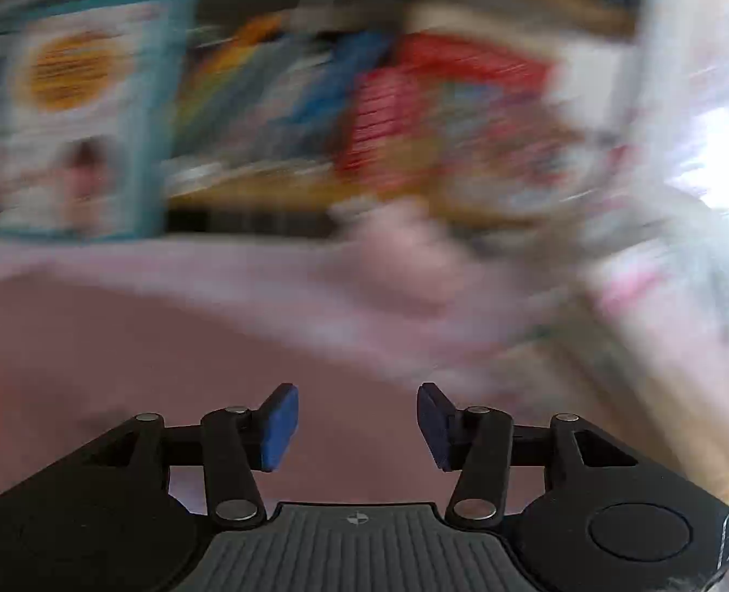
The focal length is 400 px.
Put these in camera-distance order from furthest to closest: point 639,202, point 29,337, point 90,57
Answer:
point 639,202, point 90,57, point 29,337

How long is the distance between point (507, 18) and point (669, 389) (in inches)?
17.12

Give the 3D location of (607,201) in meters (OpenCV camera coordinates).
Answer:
(0.299, -0.116, 0.426)

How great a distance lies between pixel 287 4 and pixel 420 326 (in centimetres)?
46.0

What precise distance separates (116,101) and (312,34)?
0.233 meters

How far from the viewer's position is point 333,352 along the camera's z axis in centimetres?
30.2

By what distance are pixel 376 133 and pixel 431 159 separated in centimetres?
7.5

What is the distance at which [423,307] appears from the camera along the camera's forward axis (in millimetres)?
361

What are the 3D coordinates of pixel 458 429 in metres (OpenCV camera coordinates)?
(0.023, 0.033, 0.095)

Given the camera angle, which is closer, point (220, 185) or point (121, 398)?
point (121, 398)

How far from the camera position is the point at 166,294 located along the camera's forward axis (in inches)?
12.75

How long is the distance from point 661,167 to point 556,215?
0.522 ft

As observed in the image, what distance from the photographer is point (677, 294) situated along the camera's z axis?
27.9 centimetres

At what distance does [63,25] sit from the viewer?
11.32 inches

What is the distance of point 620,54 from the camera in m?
0.363

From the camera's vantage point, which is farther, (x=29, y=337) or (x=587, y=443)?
(x=29, y=337)

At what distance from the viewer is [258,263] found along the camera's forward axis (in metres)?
0.382

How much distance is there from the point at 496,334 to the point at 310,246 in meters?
0.207

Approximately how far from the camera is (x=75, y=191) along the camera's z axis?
0.348 metres

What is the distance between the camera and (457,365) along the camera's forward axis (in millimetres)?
311

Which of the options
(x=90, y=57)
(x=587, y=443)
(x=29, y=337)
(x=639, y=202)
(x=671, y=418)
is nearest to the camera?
(x=587, y=443)

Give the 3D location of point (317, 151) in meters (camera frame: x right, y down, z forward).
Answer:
(-0.056, -0.175, 0.468)

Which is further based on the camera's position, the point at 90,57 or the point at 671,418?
the point at 90,57
